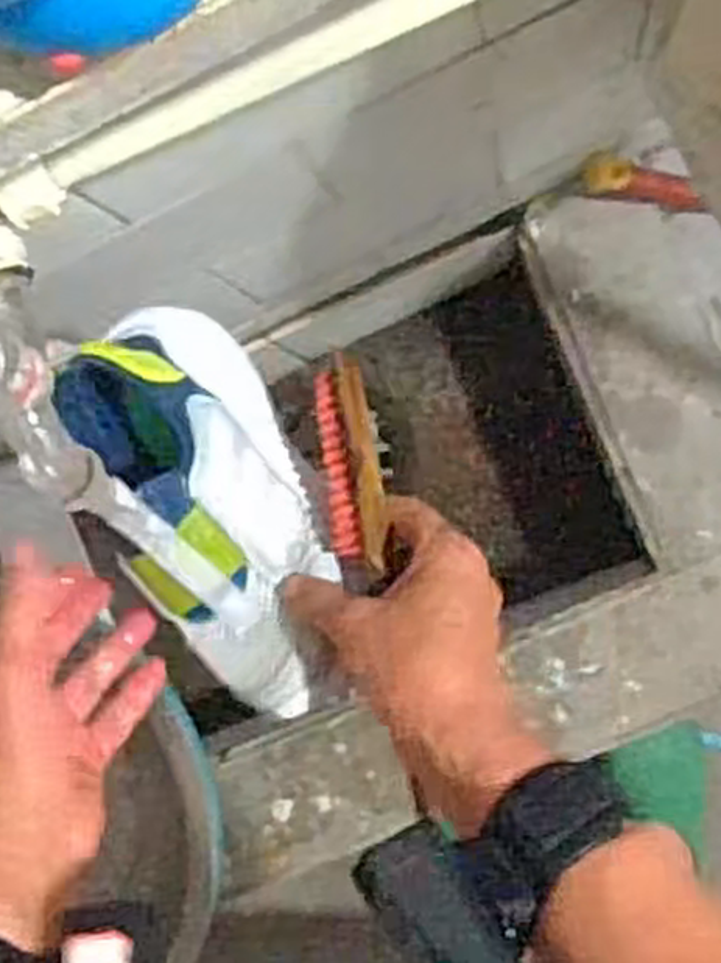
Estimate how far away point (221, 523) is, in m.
0.53
